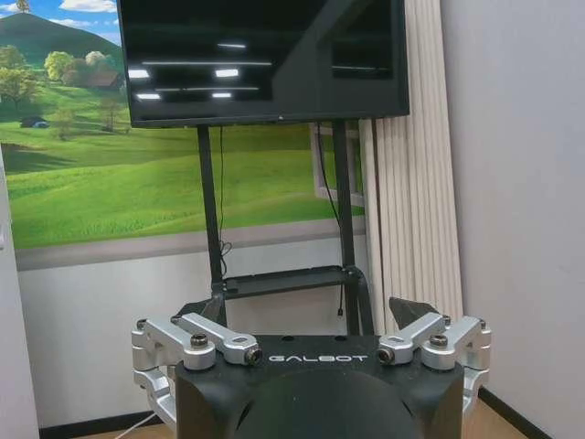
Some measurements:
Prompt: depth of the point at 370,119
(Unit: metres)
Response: 1.36 metres

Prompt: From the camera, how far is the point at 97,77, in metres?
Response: 1.32 metres

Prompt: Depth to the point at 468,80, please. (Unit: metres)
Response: 1.31 metres

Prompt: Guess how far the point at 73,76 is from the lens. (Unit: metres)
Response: 1.31 metres

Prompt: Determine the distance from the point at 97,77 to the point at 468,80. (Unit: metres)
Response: 1.38 metres

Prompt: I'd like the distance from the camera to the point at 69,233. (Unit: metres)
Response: 1.36 metres

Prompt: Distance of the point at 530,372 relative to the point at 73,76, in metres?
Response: 1.93 metres

